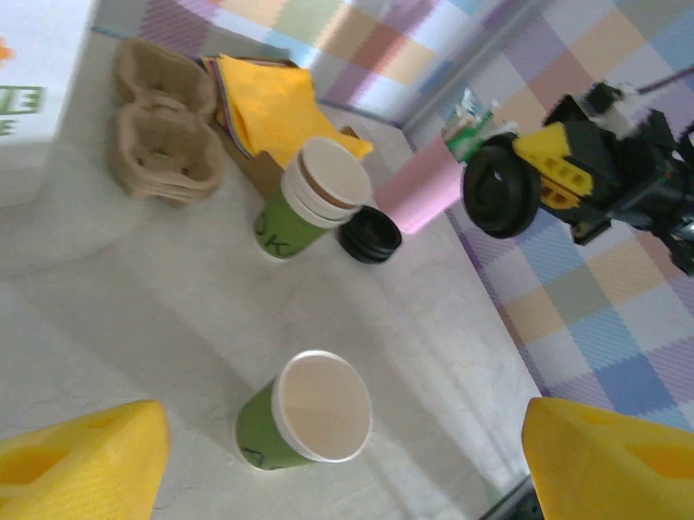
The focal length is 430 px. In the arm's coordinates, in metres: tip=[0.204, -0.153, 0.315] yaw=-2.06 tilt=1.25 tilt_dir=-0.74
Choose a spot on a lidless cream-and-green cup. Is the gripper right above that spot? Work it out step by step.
Lidless cream-and-green cup: at (309, 411)
Going straight down, the gripper lands: below the image
Offset right in the image ~ 0.150 m
Offset up in the image ~ 0.117 m
Image right, in the arm's axes = (cos(yaw), sin(yaw)) = (cos(-2.06), sin(-2.06)) = (-0.470, -0.883)
Image up, in the arm's axes = (-sin(yaw), cos(yaw)) = (0.883, -0.470)
Move = offset right * image right + offset up * image up = 0.150 * (-0.470, -0.883) + 0.117 * (0.883, -0.470) = (0.033, -0.187) m
Goal = tip + move = (0.204, -0.153) + (0.033, -0.187) = (0.237, -0.340) m
Length of the move = sqrt(0.033**2 + (-0.187)**2) = 0.190 m
Lined up (within 0.02 m)? 0.190 >= 0.02, so no
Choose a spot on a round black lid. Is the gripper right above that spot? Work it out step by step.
Round black lid: at (501, 186)
Going straight down, the gripper lands: below the image
Offset right in the image ~ 0.180 m
Offset up in the image ~ 0.235 m
Image right, in the arm's axes = (cos(yaw), sin(yaw)) = (cos(-2.06), sin(-2.06)) = (-0.470, -0.883)
Image up, in the arm's axes = (-sin(yaw), cos(yaw)) = (0.883, -0.470)
Move = offset right * image right + offset up * image up = 0.180 * (-0.470, -0.883) + 0.235 * (0.883, -0.470) = (0.123, -0.269) m
Goal = tip + move = (0.204, -0.153) + (0.123, -0.269) = (0.327, -0.422) m
Length of the move = sqrt(0.123**2 + (-0.269)**2) = 0.296 m
Lined up (within 0.02 m)? 0.296 >= 0.02, so no
